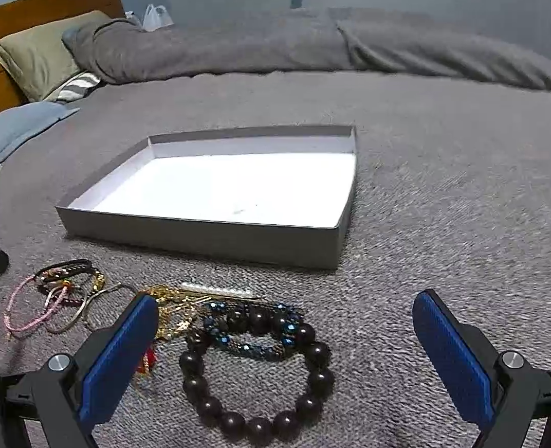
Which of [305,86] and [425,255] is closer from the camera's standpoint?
[425,255]

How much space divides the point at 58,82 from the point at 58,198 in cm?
93.7

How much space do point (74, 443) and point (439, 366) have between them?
103 millimetres

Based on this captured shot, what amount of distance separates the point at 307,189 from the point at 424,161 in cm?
14.4

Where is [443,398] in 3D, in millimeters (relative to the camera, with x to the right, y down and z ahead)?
(90, 97, 136)

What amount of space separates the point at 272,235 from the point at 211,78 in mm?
739

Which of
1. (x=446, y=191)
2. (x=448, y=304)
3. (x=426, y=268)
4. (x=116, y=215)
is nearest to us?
(x=448, y=304)

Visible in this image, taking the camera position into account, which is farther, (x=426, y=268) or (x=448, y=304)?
(x=426, y=268)

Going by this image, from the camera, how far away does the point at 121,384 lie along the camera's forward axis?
0.253 feet

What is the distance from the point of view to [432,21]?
0.995 metres

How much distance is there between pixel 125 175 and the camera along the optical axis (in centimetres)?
38.6

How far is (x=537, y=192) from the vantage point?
0.247 meters

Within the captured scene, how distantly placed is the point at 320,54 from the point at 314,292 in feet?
2.333

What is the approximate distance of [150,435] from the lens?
5.54 inches

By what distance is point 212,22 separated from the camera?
120.2 cm

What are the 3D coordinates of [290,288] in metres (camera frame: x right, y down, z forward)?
(0.010, 0.043, 0.211)

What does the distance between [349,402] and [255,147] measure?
0.312 metres

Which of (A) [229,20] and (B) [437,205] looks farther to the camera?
(A) [229,20]

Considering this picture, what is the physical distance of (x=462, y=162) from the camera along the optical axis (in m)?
0.315

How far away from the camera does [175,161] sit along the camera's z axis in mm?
415

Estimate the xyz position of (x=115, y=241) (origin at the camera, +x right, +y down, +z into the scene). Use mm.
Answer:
(-151, 18, 272)

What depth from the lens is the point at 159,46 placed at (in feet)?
3.094

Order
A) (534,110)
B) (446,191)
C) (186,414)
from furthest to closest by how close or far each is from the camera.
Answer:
1. (534,110)
2. (446,191)
3. (186,414)
